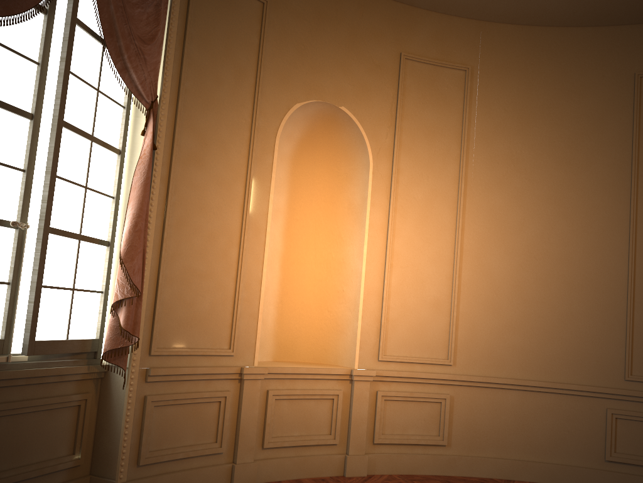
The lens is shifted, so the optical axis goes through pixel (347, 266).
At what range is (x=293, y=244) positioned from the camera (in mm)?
5074

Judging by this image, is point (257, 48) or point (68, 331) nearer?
point (68, 331)

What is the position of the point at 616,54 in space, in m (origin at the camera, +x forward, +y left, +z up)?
(5.24, -2.53, 2.00)

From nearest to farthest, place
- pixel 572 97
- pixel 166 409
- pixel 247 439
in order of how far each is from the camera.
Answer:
pixel 166 409
pixel 247 439
pixel 572 97

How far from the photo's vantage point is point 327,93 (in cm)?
479

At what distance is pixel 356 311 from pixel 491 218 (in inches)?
61.4

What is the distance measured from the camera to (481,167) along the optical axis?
5.25 metres

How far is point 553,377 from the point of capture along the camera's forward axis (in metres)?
5.05

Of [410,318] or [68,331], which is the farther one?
[410,318]

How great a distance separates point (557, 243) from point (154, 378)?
3674 mm

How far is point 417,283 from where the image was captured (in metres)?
5.05

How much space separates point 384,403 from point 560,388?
160 centimetres

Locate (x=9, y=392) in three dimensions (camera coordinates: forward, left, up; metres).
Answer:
(3.08, 1.87, -0.69)

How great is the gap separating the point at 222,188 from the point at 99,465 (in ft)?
6.74

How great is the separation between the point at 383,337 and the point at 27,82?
322 centimetres

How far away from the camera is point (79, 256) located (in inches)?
135

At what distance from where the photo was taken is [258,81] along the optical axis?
14.3 ft

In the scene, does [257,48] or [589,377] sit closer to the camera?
[257,48]

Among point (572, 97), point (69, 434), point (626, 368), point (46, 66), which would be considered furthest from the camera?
point (572, 97)

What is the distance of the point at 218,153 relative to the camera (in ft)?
13.5

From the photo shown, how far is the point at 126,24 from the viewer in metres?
3.48

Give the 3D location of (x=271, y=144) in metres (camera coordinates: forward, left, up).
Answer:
(4.46, 0.61, 0.98)

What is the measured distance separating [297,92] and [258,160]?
2.36ft
